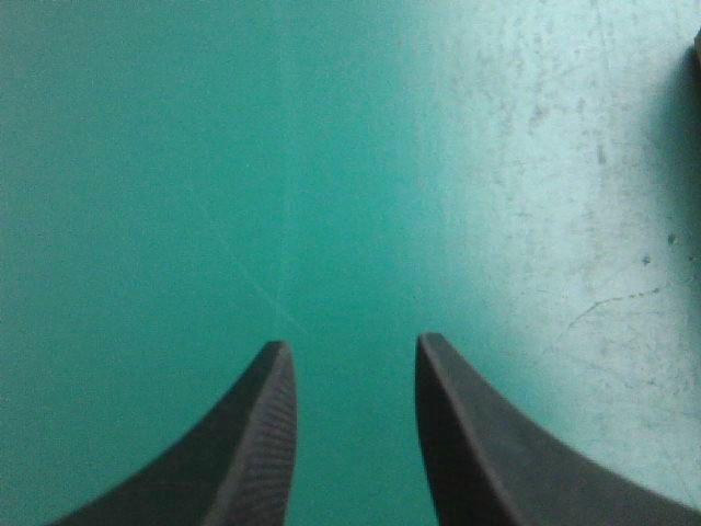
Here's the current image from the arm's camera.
Of the spot at [348, 174] and the spot at [491, 493], which sits deeper in the scene? -> The spot at [348, 174]
Estimate depth: the spot at [29, 409]. Measure in m. -> About 0.295 metres
The spot at [99, 129] is how far from the camera? Measure in m. -> About 0.314 metres
